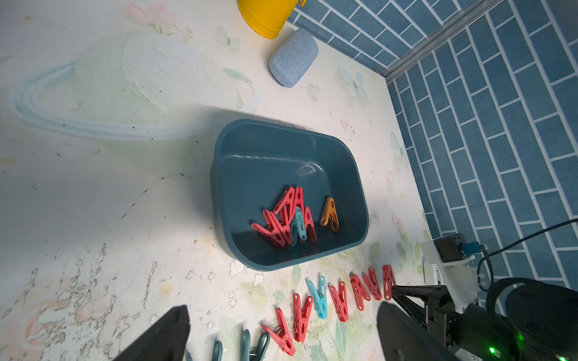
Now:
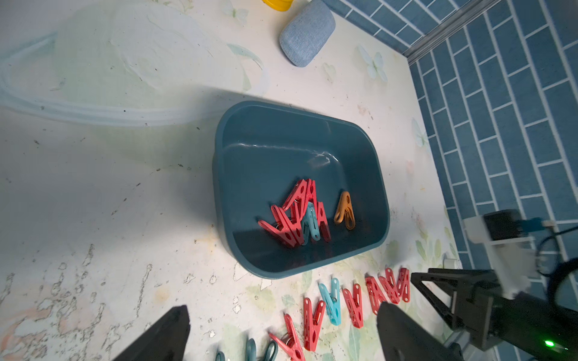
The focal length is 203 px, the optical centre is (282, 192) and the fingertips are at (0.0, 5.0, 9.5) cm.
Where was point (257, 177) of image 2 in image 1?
[250, 185]
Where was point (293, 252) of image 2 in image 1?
[283, 250]
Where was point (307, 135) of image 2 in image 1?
[295, 147]
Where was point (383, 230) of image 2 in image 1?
[362, 232]
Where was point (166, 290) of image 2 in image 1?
[169, 285]
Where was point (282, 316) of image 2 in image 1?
[274, 309]
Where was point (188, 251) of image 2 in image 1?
[189, 250]
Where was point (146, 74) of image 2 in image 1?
[152, 95]
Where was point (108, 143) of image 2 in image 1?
[119, 155]
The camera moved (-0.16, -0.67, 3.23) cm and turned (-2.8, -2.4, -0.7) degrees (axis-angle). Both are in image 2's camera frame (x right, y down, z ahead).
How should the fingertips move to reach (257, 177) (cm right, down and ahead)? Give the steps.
Same point in image 1: (250, 185)
Lens distortion: small
Corrected for the turn = (250, 185) rotated by (2.8, 2.4, 0.7) degrees = (259, 175)
Disparity in x = 259 - 257 = 2 px, too small to triangulate
Estimated depth ~ 26.2 cm
Right of the camera ~ -3.3 cm
Down from the camera ~ -1.8 cm
From the fingertips = (right, down, depth) - fingertips = (-3.3, -1.8, 26.2) - (0.0, 5.0, 9.5) = (-3.3, -6.8, 16.7) cm
Would the fingertips close on that exact spot? no
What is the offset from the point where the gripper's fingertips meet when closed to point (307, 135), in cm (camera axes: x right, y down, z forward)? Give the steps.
Same point in image 1: (295, 147)
Lens distortion: small
Corrected for the turn = (295, 147) rotated by (2.8, 2.4, 0.7) degrees = (304, 137)
Disparity in x = 304 - 307 = -3 px, too small to triangulate
Estimated depth ~ 28.8 cm
Right of the camera ~ 3.5 cm
Down from the camera ~ -7.6 cm
From the fingertips = (right, down, depth) - fingertips = (3.5, -7.6, 28.8) - (0.0, 5.0, 9.5) = (3.5, -12.6, 19.3) cm
Would the fingertips close on that exact spot? no
